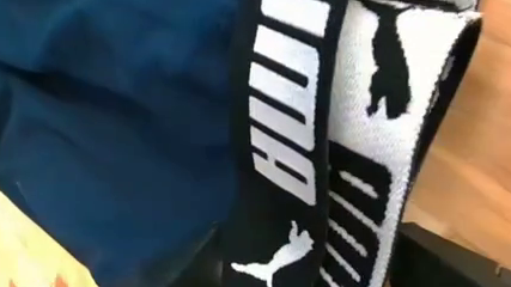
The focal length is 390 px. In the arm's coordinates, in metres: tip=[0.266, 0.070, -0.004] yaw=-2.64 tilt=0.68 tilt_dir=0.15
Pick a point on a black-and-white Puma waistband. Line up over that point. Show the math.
Black-and-white Puma waistband: at (327, 191)
Spot straight below the gripper: (310, 234)
Error right in the image ~ 0.010 m
Error up in the image ~ 0.015 m
Image right, in the arm's axes = (cos(yaw), sin(yaw)) = (cos(-2.64), sin(-2.64)) = (-0.877, -0.481)
Image up, in the arm's axes = (-sin(yaw), cos(yaw)) = (0.481, -0.877)
Move = error right * image right + error up * image up = 0.010 * (-0.877, -0.481) + 0.015 * (0.481, -0.877) = (-0.002, -0.018) m
Goal = tip + move = (0.266, 0.070) + (-0.002, -0.018) = (0.264, 0.052) m
Length of the move = sqrt((-0.002)**2 + (-0.018)**2) = 0.018 m
Lined up before moving (within 0.02 m)? 0.018 < 0.02, so yes
